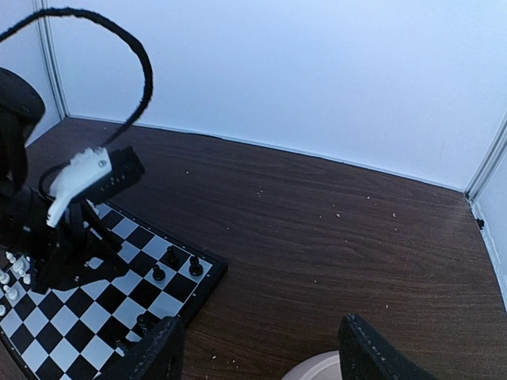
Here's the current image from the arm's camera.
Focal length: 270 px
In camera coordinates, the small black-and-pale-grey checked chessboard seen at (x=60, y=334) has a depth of 8.8 in.
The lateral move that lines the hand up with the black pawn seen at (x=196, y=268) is 3.1 in to the left.
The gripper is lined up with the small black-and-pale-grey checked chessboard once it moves 9.2 in to the left and 6.3 in down.
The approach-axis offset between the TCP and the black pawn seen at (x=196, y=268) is 7.4 in.
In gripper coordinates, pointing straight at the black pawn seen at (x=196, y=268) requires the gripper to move down.
